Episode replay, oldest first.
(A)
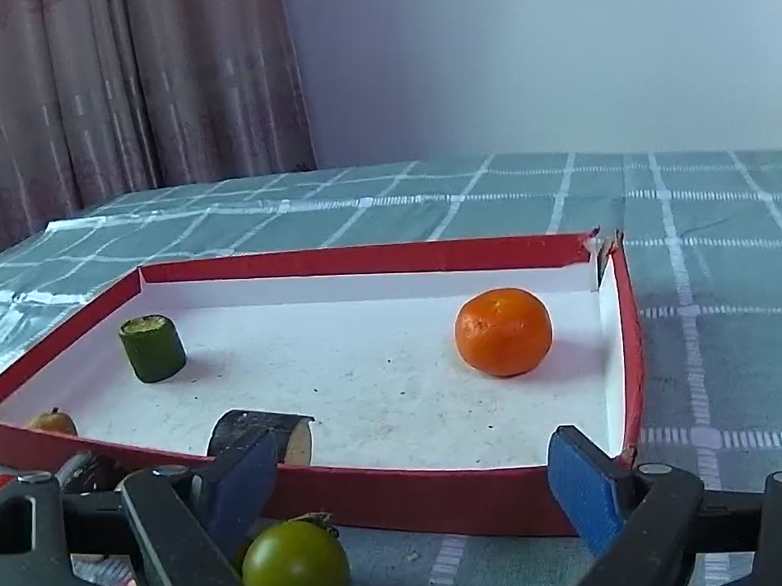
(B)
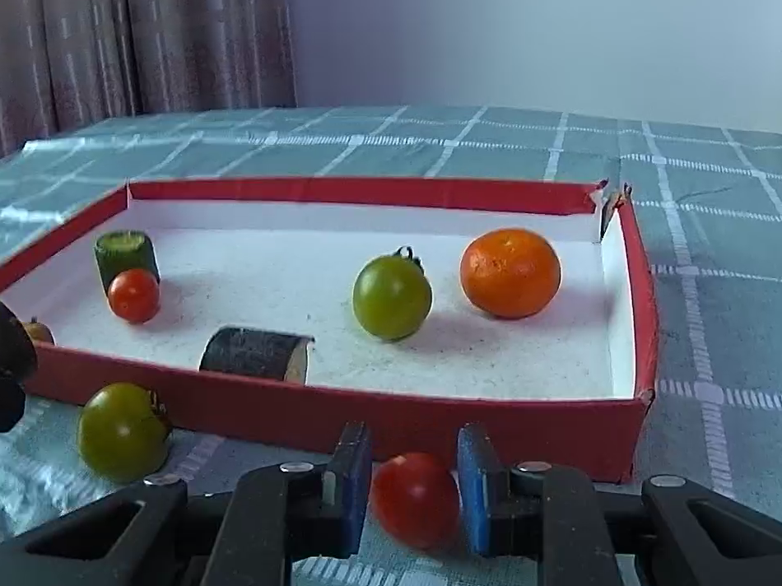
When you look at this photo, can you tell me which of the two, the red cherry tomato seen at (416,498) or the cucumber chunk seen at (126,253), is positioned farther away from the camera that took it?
the cucumber chunk
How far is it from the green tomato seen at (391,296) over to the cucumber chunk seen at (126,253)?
about 15.0 cm
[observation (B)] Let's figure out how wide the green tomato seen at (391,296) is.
about 3.5 cm
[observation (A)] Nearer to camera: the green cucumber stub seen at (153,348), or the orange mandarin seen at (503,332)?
the orange mandarin
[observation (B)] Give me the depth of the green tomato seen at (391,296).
about 25.6 cm
